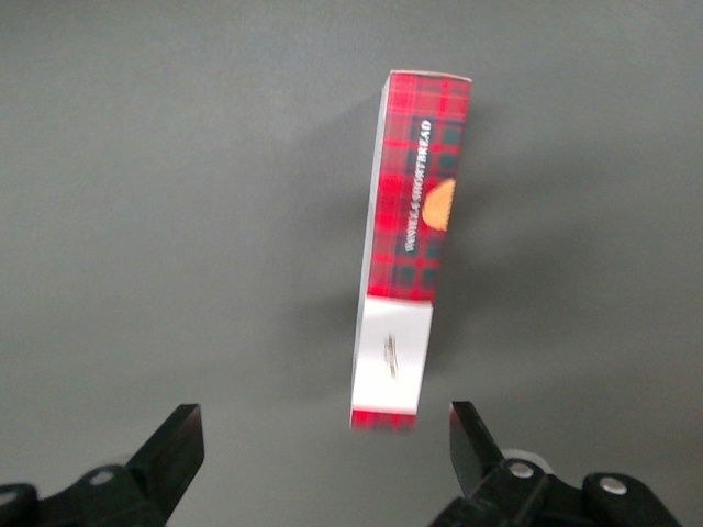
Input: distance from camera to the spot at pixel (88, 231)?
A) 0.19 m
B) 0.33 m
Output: B
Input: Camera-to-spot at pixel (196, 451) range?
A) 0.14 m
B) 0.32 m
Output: A
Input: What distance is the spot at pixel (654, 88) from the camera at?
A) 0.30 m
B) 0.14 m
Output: A
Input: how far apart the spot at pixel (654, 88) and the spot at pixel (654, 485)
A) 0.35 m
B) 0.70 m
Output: A
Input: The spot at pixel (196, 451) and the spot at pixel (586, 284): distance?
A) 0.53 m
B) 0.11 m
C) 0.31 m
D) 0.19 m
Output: C
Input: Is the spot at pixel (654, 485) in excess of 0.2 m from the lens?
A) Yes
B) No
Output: A
